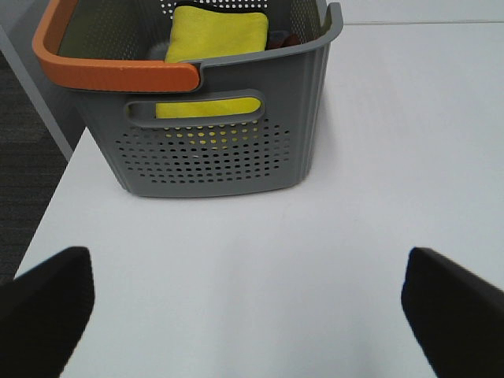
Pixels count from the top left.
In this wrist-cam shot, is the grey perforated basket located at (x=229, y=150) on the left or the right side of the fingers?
left

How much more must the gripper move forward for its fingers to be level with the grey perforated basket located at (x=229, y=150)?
25.2 cm

